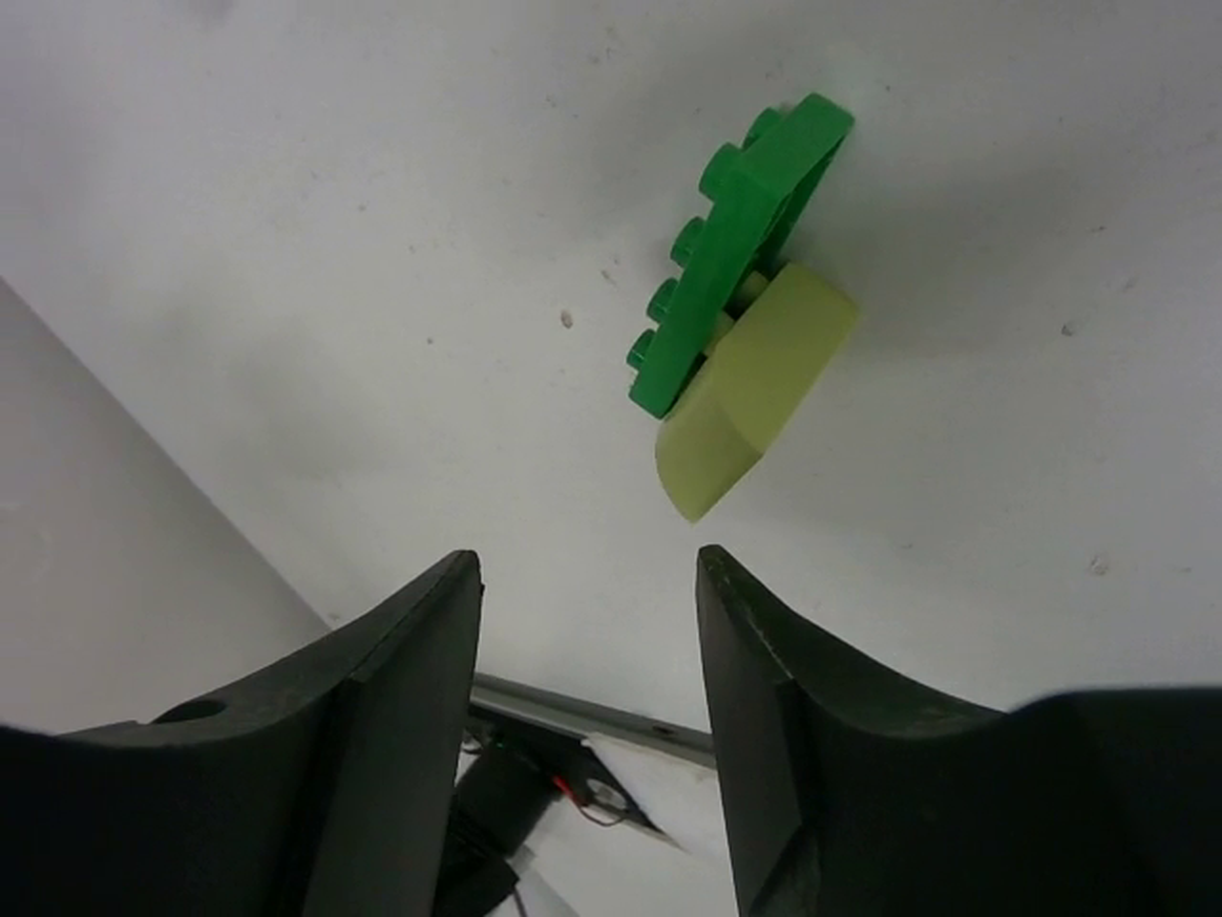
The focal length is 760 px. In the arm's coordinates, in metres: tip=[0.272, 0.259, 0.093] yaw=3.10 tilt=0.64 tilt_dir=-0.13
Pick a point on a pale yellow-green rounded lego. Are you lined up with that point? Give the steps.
Pale yellow-green rounded lego: pixel (757, 373)
Where the gripper would land, going straight down: (755, 377)
Offset right in the image ~ 0.014 m
Offset up in the image ~ 0.030 m
Image right, in the arm's axes = (cos(yaw), sin(yaw)) = (cos(3.10), sin(3.10)) = (-0.999, 0.042)
Image up, in the arm's axes = (-sin(yaw), cos(yaw)) = (-0.042, -0.999)
Move = offset right * image right + offset up * image up = 0.014 * (-0.999, 0.042) + 0.030 * (-0.042, -0.999) = (-0.015, -0.029) m
New position = tip + move = (0.272, 0.259) + (-0.015, -0.029) = (0.257, 0.230) m
Length of the move = sqrt((-0.015)**2 + (-0.029)**2) = 0.033 m
Lined up (within 0.02 m)? 0.033 >= 0.02, so no
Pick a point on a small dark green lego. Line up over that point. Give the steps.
Small dark green lego: pixel (760, 182)
Where the gripper would land, going straight down: (755, 377)
Offset right in the image ~ 0.009 m
Offset up in the image ~ 0.065 m
Image right, in the arm's axes = (cos(yaw), sin(yaw)) = (cos(3.10), sin(3.10)) = (-0.999, 0.042)
Image up, in the arm's axes = (-sin(yaw), cos(yaw)) = (-0.042, -0.999)
Move = offset right * image right + offset up * image up = 0.009 * (-0.999, 0.042) + 0.065 * (-0.042, -0.999) = (-0.012, -0.065) m
New position = tip + move = (0.272, 0.259) + (-0.012, -0.065) = (0.260, 0.194) m
Length of the move = sqrt((-0.012)**2 + (-0.065)**2) = 0.066 m
Lined up before the move (within 0.02 m)? 0.066 >= 0.02, so no
